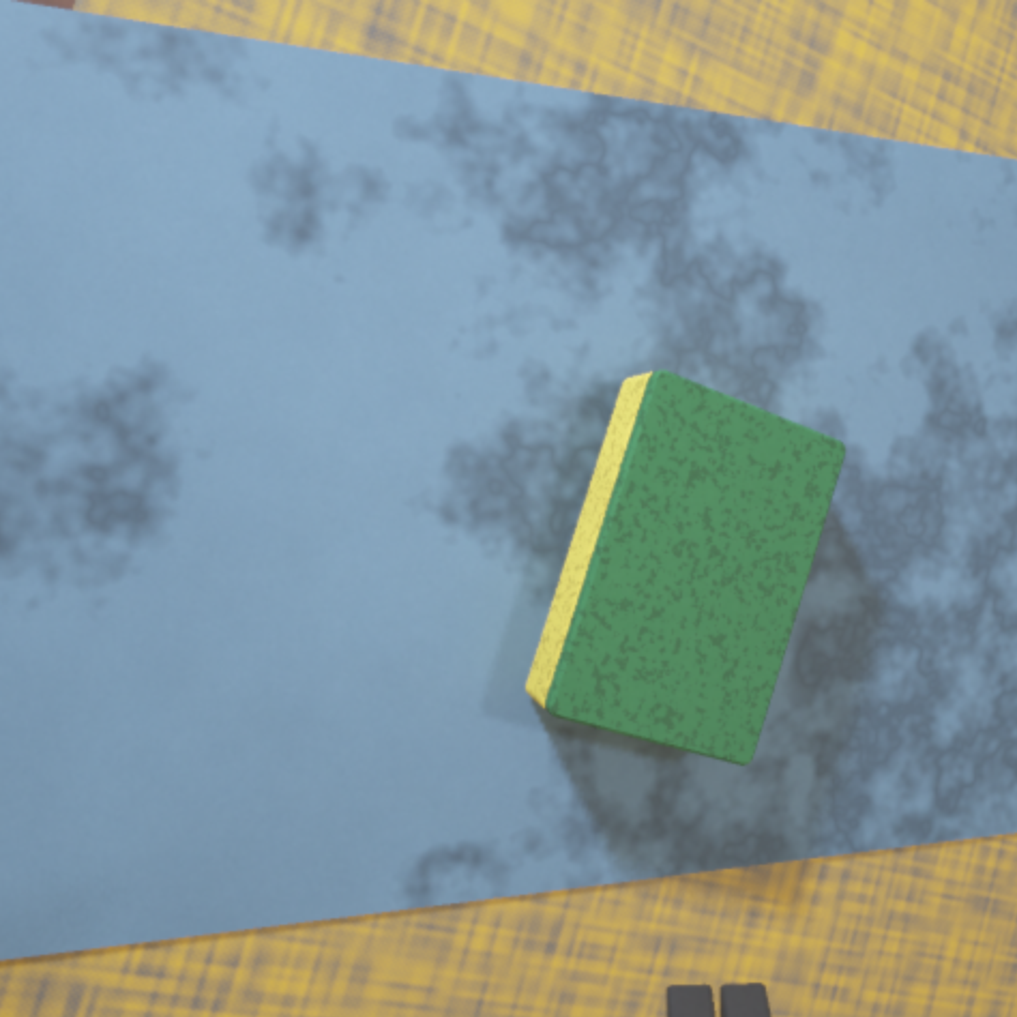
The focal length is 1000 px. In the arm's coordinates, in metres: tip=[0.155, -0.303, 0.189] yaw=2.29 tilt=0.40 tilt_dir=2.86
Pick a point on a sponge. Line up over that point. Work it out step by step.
Sponge: at (685, 569)
Going straight down, the gripper lands at: (473, 715)
Error right in the image: about 0.054 m
Error up in the image: about 0.040 m
Image right, in the arm's axes = (cos(yaw), sin(yaw)) = (cos(2.29), sin(2.29)) = (-0.659, 0.752)
Image up, in the arm's axes = (-sin(yaw), cos(yaw)) = (-0.752, -0.659)
Move = error right * image right + error up * image up = 0.054 * (-0.659, 0.752) + 0.040 * (-0.752, -0.659) = (-0.066, 0.014) m
Goal = tip + move = (0.155, -0.303) + (-0.066, 0.014) = (0.089, -0.289) m
Distance to move = sqrt((-0.066)^2 + 0.014^2) = 0.067 m
Lined up already (within 0.02 m)? 0.067 >= 0.02, so no
